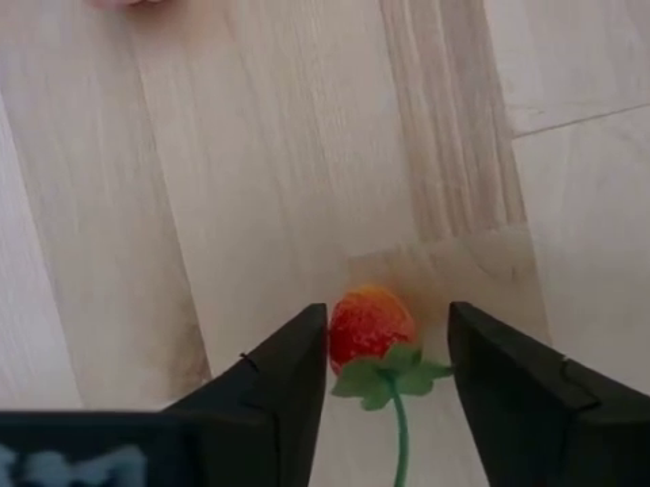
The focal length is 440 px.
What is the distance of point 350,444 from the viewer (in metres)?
0.12

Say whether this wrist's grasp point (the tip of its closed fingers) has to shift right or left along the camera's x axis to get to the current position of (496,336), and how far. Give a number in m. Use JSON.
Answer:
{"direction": "right", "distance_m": 0.017}

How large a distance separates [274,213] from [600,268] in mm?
83

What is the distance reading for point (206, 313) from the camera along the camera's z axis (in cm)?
12.6

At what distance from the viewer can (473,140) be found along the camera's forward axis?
0.346ft

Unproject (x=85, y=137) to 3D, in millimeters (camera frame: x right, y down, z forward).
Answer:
(-70, -31, 130)

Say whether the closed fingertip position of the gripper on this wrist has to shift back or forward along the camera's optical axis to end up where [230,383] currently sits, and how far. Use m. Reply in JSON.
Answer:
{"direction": "back", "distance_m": 0.044}

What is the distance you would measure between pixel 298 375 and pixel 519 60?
88mm

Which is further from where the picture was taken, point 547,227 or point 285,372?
point 547,227

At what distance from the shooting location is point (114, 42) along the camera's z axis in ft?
0.41

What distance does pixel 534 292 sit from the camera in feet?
0.35

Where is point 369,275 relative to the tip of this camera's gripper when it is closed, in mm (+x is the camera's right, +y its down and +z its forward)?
(-4, -10, 6)

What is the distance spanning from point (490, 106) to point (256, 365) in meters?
0.08

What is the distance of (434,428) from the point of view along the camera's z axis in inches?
4.49

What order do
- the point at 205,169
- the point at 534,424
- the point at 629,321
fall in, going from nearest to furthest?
1. the point at 534,424
2. the point at 629,321
3. the point at 205,169

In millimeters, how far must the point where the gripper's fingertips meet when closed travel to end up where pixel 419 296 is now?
11

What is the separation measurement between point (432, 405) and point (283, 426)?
6.4 cm

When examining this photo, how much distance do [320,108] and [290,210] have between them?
28 millimetres

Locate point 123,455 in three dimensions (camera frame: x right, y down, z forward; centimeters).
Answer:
(-1.6, 1.7, 3.5)

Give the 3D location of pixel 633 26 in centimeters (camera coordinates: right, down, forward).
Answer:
(7.0, -5.0, 9.5)

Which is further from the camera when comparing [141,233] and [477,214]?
[141,233]

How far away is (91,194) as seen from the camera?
0.429 ft

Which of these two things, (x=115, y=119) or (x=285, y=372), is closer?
(x=285, y=372)

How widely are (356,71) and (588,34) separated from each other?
0.179 feet

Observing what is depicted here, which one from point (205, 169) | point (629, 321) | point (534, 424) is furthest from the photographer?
point (205, 169)

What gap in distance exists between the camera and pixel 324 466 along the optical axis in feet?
0.40

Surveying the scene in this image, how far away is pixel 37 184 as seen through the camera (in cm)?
13.5
